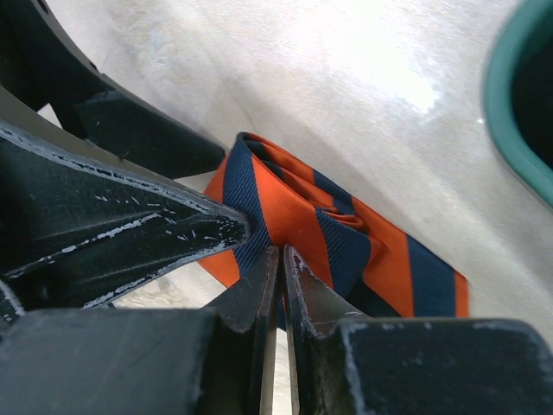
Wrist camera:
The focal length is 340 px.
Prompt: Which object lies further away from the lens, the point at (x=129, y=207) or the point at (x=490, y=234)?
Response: The point at (x=490, y=234).

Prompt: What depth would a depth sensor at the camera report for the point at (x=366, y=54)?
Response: 17.1 cm.

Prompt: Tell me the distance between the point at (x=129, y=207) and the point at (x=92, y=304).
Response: 3.7 cm.

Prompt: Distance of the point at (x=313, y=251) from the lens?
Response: 14.5 cm.

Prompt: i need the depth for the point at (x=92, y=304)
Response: 11.8 cm.

